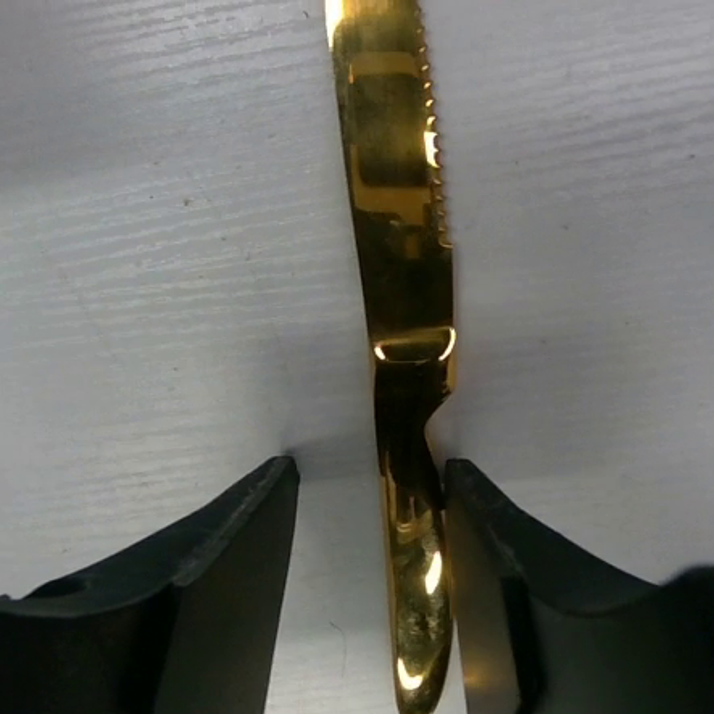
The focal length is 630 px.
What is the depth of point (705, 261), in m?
0.130
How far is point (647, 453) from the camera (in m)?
0.148
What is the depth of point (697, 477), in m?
0.151
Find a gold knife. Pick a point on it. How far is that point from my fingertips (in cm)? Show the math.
Where the fingertips would meet: pixel (370, 468), depth ≈ 14.9 cm
Gold knife: pixel (376, 36), depth ≈ 11.1 cm
Forward = object depth - fingertip depth = 11.1 - 14.9 = -3.8 cm
Right of the fingertips ≈ 0.2 cm
Down from the fingertips ≈ -8.1 cm
Total distance = √(forward² + right² + down²) = √((-3.8)² + 0.2² + (-8.1)²) = 8.9 cm
